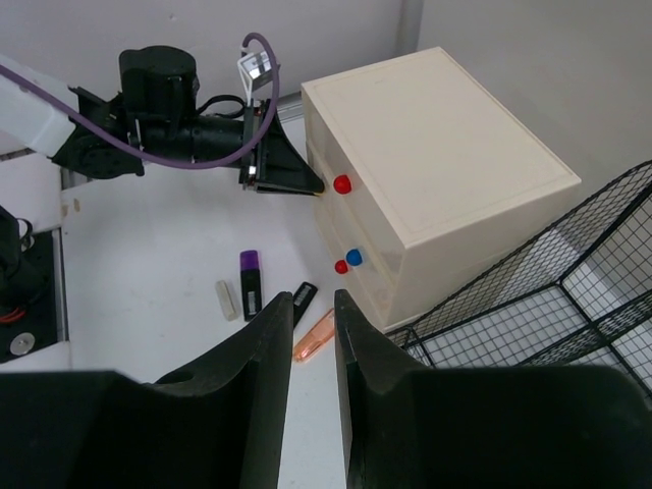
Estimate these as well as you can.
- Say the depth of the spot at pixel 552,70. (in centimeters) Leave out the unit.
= 54.9
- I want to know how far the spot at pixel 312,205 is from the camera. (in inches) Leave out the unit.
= 25.1
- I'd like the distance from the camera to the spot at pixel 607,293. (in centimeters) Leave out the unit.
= 53.1
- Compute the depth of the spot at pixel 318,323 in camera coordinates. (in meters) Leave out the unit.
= 0.518
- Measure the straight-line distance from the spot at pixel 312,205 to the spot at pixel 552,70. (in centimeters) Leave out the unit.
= 38.9
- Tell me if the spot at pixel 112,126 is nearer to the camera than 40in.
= Yes
